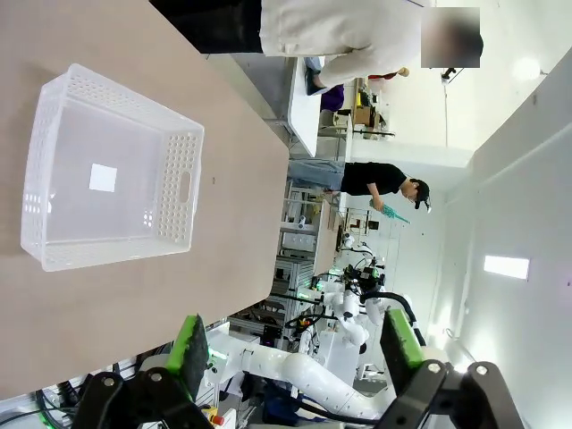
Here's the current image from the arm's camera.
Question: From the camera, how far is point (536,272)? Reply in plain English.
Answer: Point (536,272) lies at roughly 247.7 centimetres from the camera.

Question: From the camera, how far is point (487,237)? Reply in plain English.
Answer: Point (487,237) lies at roughly 376.7 centimetres from the camera.

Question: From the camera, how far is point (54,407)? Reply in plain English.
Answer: Point (54,407) lies at roughly 44.3 centimetres from the camera.

